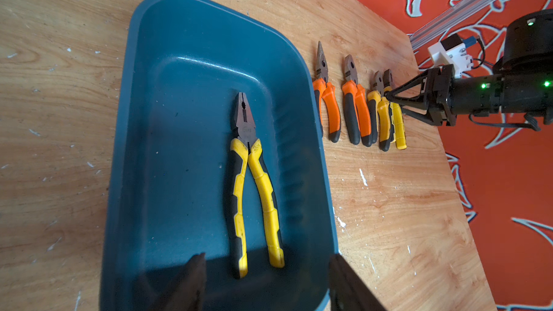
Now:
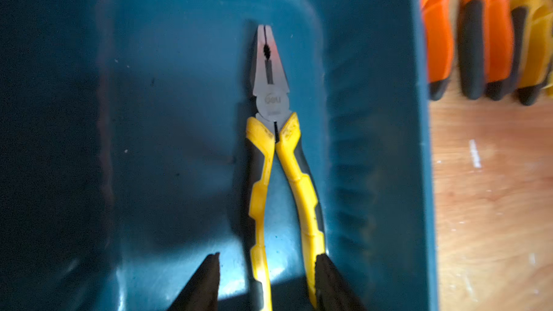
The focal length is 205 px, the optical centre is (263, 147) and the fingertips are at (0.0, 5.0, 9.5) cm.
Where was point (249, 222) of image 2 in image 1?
[233, 198]
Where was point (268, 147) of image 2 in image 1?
[244, 155]
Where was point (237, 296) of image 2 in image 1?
[221, 257]
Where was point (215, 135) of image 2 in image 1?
[212, 150]
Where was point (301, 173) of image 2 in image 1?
[262, 172]
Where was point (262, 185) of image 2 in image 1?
[241, 176]
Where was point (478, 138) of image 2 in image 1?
[363, 168]
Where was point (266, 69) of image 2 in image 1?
[243, 114]
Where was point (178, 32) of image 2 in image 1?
[193, 90]
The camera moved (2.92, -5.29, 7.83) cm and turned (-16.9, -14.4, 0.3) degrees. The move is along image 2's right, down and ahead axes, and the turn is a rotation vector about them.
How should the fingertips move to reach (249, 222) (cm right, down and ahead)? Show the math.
In image 1: (233, 198)
Lens distortion: small
With the camera's turn undone = (233, 198) rotated by (16.9, 14.4, -0.3) degrees = (285, 136)
Disparity in y = 136 - 222 = -86 px
Pixels from centre = 136 - 147 = -11 px
Depth = (focal length × move down - pixels from centre × move ahead) / disparity = (205 × (-5.29) - (-11) × 7.83) / (-86) = (-1084.45 - (-86.13)) / (-86) = -998.32 / (-86) = 11.6 cm
Right of the camera ≈ -0.8 cm
Down from the camera ≈ 3.9 cm
From the fingertips = (right, down, depth) - fingertips = (-0.8, 3.9, 11.6) - (0.0, 5.0, 9.5) = (-0.8, -1.1, 2.1) cm
Would the fingertips close on that exact spot? no
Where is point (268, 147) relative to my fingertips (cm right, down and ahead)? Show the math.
In image 1: (244, 155)
Lens distortion: small
With the camera's turn undone = (244, 155) rotated by (16.9, 14.4, -0.3) degrees = (296, 93)
Disparity in y = 93 - 147 = -54 px
Pixels from centre = 93 - 147 = -54 px
Depth = (focal length × move down - pixels from centre × move ahead) / disparity = (205 × (-5.29) - (-54) × 7.83) / (-54) = (-1084.45 - (-422.82)) / (-54) = -661.63 / (-54) = 12.3 cm
Right of the camera = (x - centre x) × depth / focal length = (268 - 263) × 12.3 / 205 = 0.3 cm
Down from the camera = (y - centre y) × depth / focal length = (147 - 147) × 12.3 / 205 = 0.0 cm
From the fingertips = (right, down, depth) - fingertips = (0.3, 0.0, 12.3) - (0.0, 5.0, 9.5) = (0.3, -5.0, 2.8) cm
Would the fingertips close on that exact spot? no
